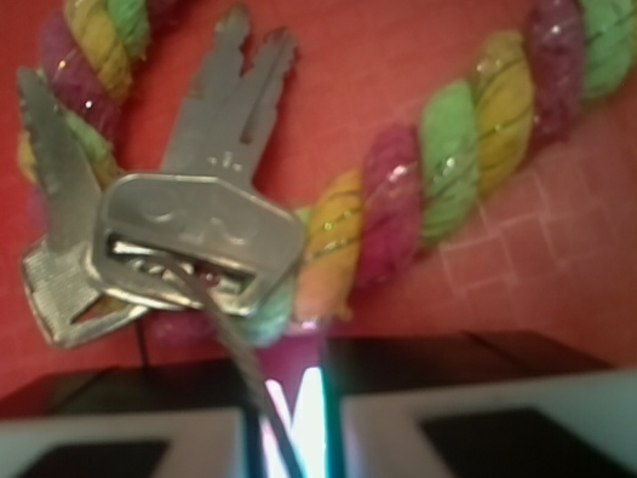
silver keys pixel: (167, 226)
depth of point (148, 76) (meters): 0.071
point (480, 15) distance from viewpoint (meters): 0.064
